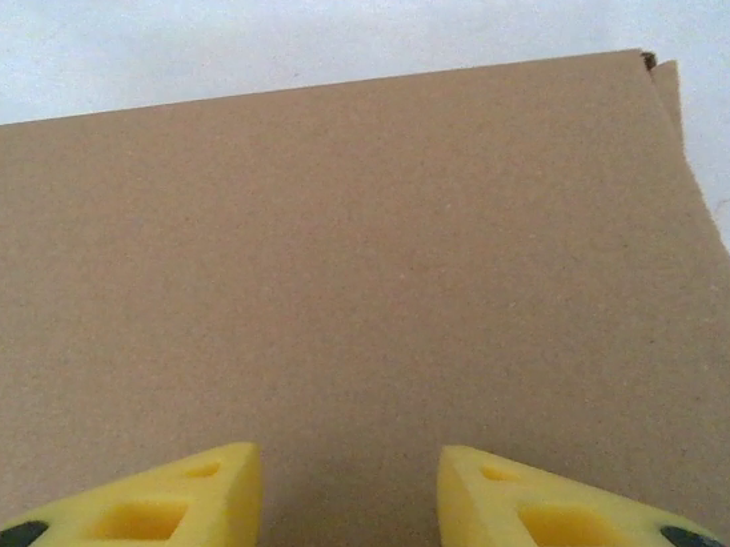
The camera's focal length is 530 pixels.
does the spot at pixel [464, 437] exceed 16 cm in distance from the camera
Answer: no
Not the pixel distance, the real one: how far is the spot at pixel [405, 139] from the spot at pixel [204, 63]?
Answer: 0.168 m
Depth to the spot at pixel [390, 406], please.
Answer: 0.103 m
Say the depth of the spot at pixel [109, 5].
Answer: 0.300 m
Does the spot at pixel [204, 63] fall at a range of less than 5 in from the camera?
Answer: no
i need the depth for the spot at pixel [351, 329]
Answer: 0.114 m
